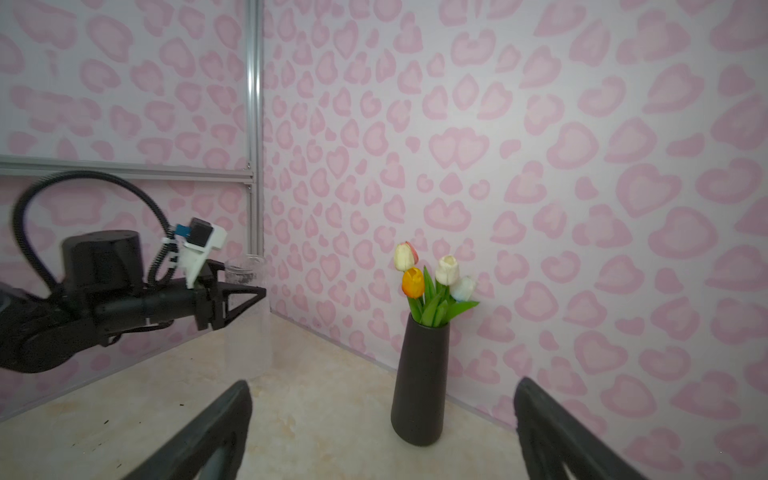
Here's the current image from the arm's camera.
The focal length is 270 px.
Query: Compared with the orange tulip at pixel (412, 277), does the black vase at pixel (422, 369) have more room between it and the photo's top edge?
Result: yes
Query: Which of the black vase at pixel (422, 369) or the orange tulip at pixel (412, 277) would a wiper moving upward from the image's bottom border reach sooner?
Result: the black vase
